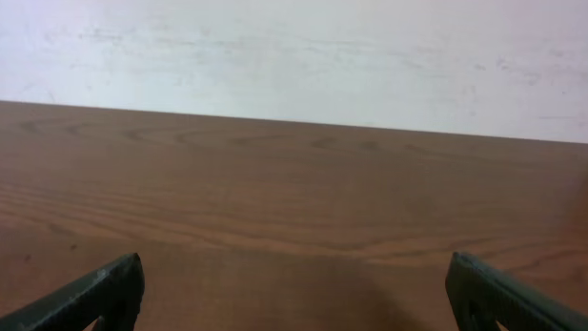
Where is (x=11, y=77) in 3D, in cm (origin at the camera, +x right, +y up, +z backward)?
(-56.3, 17.5, -60.9)

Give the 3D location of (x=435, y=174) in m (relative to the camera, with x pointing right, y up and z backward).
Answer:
(0.215, -0.013, -0.468)

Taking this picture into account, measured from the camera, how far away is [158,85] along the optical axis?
58.9 centimetres

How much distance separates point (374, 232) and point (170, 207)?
243 mm

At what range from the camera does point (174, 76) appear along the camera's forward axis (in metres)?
0.578

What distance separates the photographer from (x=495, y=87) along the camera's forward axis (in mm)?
537

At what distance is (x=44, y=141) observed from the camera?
0.494m

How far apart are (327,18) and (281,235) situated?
0.364m

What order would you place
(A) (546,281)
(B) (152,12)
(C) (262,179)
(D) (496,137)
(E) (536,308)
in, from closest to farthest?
(E) (536,308), (A) (546,281), (C) (262,179), (B) (152,12), (D) (496,137)

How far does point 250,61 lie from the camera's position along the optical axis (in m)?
0.551

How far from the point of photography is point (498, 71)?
52.4cm

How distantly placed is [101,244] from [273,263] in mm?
181

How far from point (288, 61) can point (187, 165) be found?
0.826ft

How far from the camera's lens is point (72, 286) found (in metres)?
0.070

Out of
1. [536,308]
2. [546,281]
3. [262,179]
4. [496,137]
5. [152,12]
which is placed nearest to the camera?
[536,308]

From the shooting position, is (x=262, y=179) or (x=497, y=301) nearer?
(x=497, y=301)

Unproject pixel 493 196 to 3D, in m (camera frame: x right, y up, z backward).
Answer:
(0.276, -0.042, -0.426)

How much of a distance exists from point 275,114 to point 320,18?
188 millimetres

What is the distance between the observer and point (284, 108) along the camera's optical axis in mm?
589

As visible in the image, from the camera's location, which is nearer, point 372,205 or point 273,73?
point 372,205

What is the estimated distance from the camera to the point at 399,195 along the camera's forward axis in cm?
41.8

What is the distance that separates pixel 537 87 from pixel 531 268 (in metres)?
0.367

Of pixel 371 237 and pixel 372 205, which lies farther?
pixel 372 205
